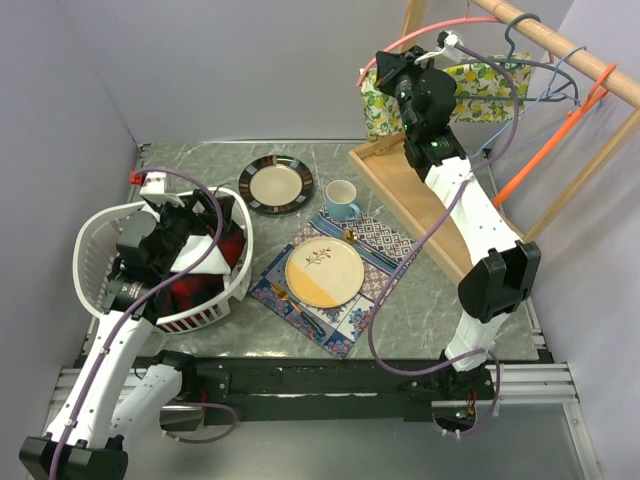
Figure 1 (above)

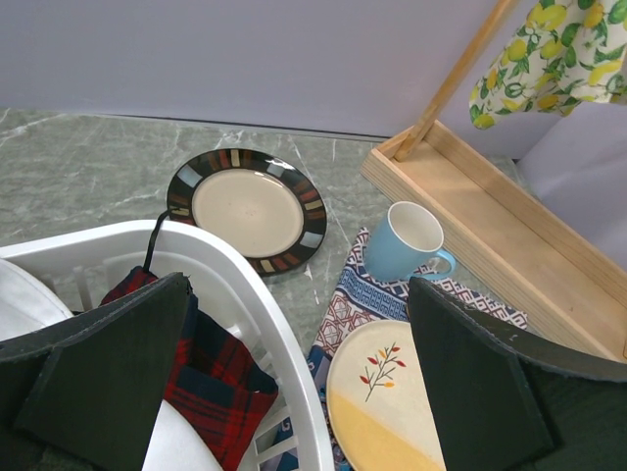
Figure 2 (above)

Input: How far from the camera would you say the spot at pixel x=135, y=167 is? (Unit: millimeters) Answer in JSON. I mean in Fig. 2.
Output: {"value_mm": 545}
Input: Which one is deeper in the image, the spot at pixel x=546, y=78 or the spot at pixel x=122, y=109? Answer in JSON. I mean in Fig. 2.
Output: {"value": "spot at pixel x=122, y=109"}
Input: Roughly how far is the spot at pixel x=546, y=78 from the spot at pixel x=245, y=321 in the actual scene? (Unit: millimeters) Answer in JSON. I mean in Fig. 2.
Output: {"value_mm": 413}
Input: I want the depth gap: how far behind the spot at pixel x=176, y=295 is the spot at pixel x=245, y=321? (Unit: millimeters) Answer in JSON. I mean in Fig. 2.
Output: {"value_mm": 197}
